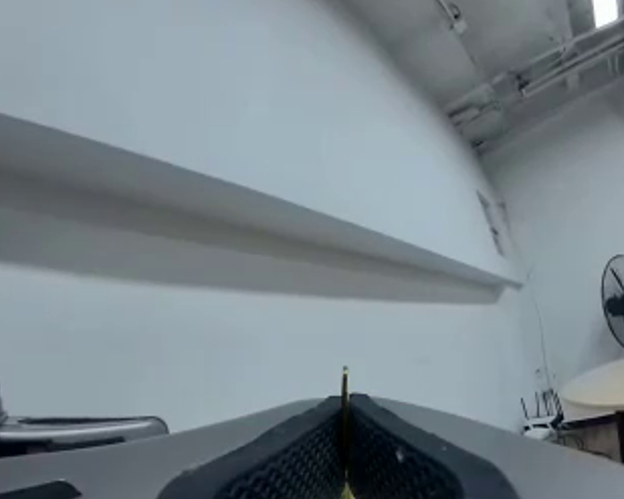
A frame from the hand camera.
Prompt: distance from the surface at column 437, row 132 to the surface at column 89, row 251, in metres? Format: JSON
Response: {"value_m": 2.129}

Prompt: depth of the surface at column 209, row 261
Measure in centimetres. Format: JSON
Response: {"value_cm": 63.3}

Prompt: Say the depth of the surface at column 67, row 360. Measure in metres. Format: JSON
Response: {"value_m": 0.393}

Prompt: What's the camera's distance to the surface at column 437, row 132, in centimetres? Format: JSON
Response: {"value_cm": 196.8}

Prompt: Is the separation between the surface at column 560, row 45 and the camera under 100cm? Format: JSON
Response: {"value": false}

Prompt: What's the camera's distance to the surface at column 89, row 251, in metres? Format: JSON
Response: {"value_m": 0.468}

